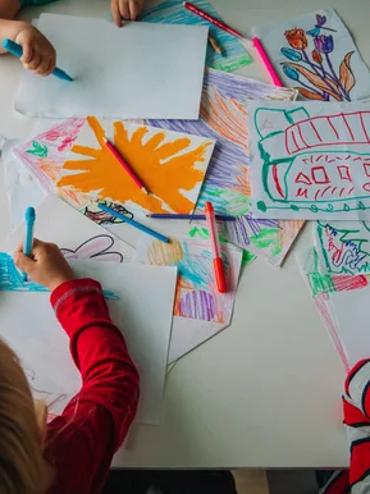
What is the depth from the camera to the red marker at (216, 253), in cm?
81.1
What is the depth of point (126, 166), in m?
0.87
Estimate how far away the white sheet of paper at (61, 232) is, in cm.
83.1
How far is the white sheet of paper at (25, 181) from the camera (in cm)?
86.9
